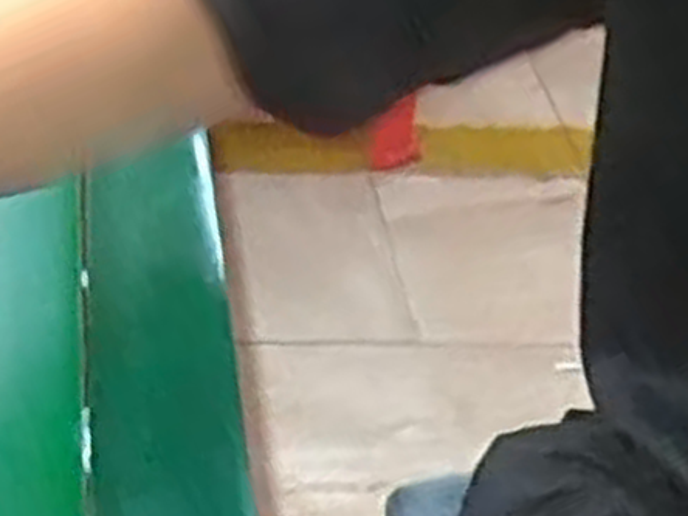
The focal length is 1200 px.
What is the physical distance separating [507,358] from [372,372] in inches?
6.65

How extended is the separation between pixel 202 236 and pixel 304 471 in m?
0.845

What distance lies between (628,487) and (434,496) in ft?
0.205

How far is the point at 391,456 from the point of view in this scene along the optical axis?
1.329 m

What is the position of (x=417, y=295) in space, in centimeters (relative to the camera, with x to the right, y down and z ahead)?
(8.0, 4.2, 145.7)

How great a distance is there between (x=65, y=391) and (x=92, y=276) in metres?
0.057

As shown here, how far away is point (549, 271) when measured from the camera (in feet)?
5.045

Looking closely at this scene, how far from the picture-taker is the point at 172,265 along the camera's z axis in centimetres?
46.3

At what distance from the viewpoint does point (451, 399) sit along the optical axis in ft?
4.638

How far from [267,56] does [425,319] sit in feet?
3.638

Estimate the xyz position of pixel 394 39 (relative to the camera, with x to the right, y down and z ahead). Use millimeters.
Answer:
(14, -64, 361)

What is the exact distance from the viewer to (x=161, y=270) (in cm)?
46.2

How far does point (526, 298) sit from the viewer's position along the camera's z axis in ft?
4.944

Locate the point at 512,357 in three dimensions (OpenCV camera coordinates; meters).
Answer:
(0.185, 0.112, 1.468)

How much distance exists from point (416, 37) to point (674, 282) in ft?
0.317

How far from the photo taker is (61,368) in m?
0.413

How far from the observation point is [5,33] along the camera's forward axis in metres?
0.308

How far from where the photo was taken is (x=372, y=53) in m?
0.363
